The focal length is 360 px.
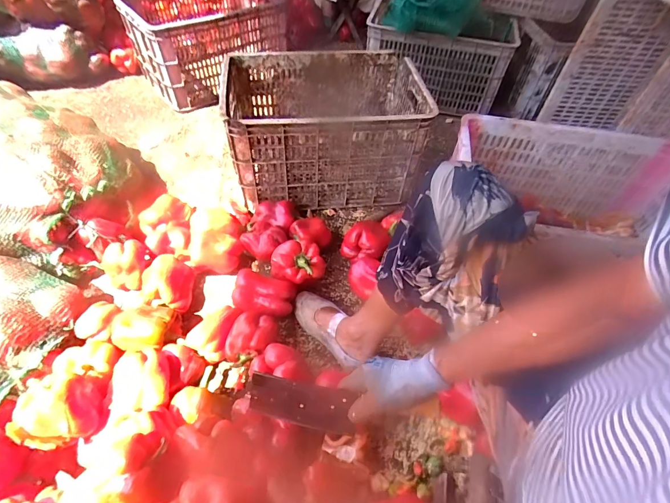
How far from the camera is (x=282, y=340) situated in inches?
31.00

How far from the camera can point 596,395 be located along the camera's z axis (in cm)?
28.6

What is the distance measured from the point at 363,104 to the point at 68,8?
1.11m

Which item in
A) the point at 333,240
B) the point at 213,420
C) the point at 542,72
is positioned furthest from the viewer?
the point at 542,72

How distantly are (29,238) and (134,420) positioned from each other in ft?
1.59

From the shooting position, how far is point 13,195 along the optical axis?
0.75m

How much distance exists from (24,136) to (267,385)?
0.89 metres

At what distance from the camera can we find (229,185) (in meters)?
1.13

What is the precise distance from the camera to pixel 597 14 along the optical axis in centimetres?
102.0

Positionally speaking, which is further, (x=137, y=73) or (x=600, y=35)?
(x=137, y=73)

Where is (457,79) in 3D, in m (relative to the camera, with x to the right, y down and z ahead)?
(0.454, -0.637, 1.333)

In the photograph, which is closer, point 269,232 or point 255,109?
point 269,232

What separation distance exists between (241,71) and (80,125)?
1.522 ft

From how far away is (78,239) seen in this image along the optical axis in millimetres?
821

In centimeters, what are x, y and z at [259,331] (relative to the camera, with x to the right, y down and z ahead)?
(-14.6, 15.5, 69.8)

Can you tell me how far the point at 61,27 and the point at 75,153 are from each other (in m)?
0.80

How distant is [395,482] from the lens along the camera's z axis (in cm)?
62.7

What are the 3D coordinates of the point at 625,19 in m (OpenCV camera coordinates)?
(0.843, -0.673, 1.038)

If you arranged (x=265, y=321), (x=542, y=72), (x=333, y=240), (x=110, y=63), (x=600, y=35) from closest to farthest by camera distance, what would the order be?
(x=265, y=321) → (x=333, y=240) → (x=600, y=35) → (x=542, y=72) → (x=110, y=63)

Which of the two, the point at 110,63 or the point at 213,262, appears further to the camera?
the point at 110,63

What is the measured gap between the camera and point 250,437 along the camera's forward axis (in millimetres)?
557

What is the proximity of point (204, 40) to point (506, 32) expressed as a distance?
1114mm

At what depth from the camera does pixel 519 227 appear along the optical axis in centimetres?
43.2
